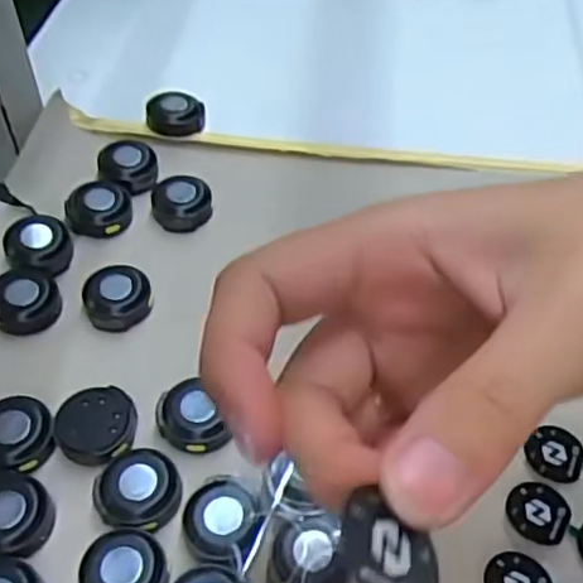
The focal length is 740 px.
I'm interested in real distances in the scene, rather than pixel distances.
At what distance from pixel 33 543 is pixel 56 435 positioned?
0.132ft

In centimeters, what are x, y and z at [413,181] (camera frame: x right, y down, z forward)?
(6.4, -5.8, 39.3)

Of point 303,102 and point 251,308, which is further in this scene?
point 303,102

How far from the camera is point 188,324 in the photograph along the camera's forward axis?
0.355 m

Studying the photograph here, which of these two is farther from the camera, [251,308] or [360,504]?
[251,308]

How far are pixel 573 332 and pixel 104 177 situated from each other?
0.275m

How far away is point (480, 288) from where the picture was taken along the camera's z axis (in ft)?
0.563

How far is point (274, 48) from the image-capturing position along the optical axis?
536 millimetres

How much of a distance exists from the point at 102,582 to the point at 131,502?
29mm

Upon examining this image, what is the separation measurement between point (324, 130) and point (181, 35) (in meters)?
0.131

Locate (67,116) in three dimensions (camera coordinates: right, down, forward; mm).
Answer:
(-118, -92, 396)

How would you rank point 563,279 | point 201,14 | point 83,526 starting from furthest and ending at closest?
point 201,14 > point 83,526 > point 563,279

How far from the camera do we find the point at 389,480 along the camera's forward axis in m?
0.137

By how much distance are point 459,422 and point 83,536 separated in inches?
7.20

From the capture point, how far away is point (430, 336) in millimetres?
187

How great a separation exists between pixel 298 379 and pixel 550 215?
69mm

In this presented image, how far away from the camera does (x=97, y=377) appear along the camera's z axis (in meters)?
0.340

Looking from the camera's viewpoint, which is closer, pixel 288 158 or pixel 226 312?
pixel 226 312

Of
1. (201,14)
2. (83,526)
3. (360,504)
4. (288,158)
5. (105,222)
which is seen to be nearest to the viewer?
(360,504)

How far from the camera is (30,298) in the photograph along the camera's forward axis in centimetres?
32.1

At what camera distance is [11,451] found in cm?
28.0

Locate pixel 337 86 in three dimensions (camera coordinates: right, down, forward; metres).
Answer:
(0.035, -0.154, 0.559)

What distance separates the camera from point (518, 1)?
0.516 metres
